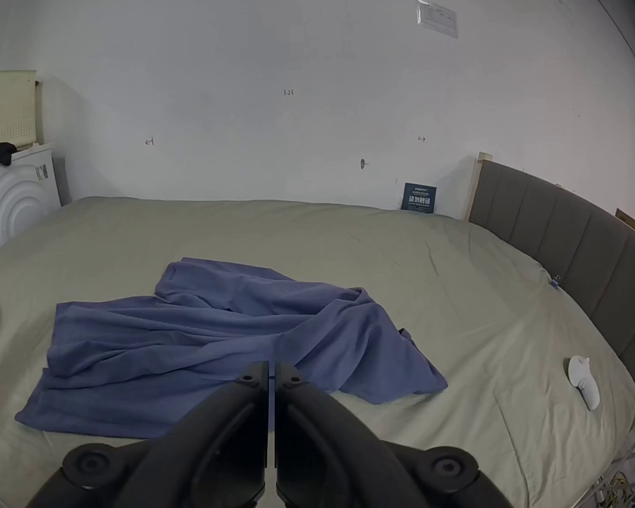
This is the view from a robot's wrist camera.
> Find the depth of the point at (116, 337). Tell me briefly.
Seen from the camera, the point at (116, 337) lies at a depth of 290mm.
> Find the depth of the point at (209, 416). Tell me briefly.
Seen from the camera, the point at (209, 416) lies at a depth of 61mm.
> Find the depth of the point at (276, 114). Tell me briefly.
Seen from the camera, the point at (276, 114) lies at a depth of 928mm.
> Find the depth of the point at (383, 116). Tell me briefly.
Seen from the camera, the point at (383, 116) lies at a depth of 972mm.
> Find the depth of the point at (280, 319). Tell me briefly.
Seen from the camera, the point at (280, 319) lies at a depth of 354mm.
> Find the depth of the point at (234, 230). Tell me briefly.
Seen from the camera, the point at (234, 230) lies at a depth of 704mm.
